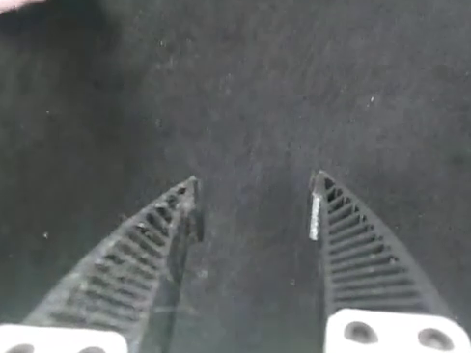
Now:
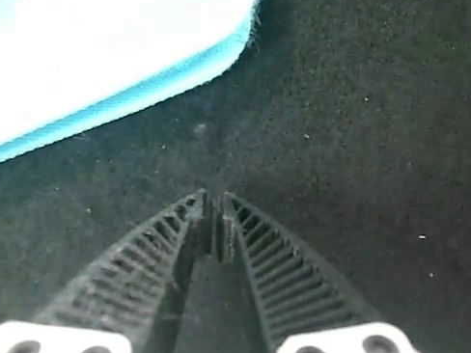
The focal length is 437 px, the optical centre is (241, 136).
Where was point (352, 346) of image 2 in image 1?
on the gripper
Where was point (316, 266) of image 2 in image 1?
on the gripper
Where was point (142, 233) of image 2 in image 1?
on the gripper
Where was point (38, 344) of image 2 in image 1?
on the gripper
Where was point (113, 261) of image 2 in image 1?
on the gripper
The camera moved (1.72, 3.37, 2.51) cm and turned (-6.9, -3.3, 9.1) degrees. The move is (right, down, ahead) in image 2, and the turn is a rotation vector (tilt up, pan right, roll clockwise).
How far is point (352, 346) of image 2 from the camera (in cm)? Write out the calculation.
Match in image 1: it moves with the camera, so can't triangulate
Depth ≈ 7.7 cm
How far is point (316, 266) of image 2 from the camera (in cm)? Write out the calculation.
Match in image 1: it moves with the camera, so can't triangulate
Depth ≈ 10.0 cm
